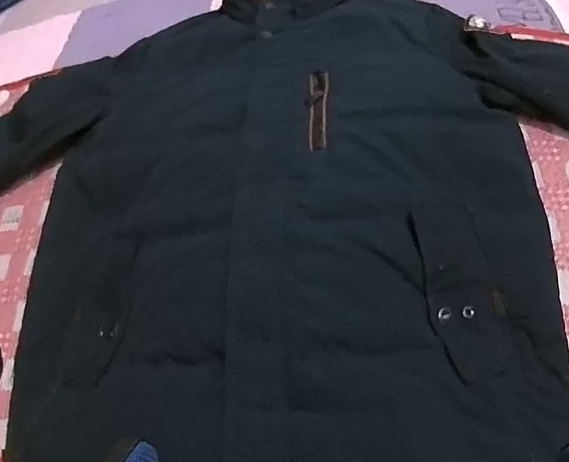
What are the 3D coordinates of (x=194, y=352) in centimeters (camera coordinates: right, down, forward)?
(-8.5, 10.9, 42.7)

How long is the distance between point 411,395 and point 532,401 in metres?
0.097

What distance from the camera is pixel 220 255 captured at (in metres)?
0.483

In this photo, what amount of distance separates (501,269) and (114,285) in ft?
1.291

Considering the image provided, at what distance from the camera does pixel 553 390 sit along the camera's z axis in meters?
0.311

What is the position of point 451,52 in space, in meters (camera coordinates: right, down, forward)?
(0.232, -0.270, 0.641)

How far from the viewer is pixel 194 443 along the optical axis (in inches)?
14.73

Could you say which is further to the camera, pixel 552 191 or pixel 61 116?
pixel 61 116

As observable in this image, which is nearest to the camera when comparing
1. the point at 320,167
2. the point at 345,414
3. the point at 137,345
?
the point at 345,414

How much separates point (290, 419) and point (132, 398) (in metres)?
0.159

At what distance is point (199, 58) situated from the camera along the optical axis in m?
0.684

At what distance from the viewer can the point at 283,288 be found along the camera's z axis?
1.419ft

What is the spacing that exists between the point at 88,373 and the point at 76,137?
1.209 feet

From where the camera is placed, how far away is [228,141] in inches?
22.11

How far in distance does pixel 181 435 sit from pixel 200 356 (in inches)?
2.94

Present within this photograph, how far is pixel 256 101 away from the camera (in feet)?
1.908

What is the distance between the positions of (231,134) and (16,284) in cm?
34.7

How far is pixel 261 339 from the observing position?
40.8cm

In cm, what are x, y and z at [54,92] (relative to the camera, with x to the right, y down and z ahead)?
(-36.8, -22.8, 67.7)

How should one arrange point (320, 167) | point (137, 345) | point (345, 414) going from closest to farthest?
point (345, 414) → point (137, 345) → point (320, 167)

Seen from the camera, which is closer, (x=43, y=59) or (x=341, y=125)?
(x=341, y=125)

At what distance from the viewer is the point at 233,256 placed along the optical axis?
0.467 meters

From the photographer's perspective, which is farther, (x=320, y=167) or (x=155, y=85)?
(x=155, y=85)
